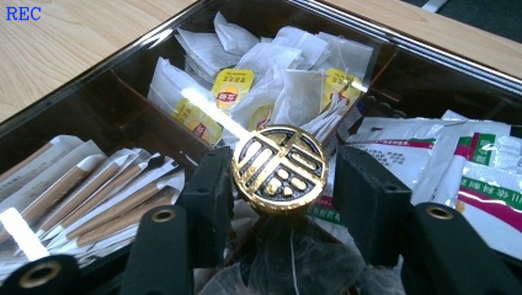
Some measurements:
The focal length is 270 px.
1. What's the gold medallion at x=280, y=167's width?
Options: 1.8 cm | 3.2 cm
3.2 cm
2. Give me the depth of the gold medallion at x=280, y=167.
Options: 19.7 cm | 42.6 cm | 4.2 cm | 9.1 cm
9.1 cm
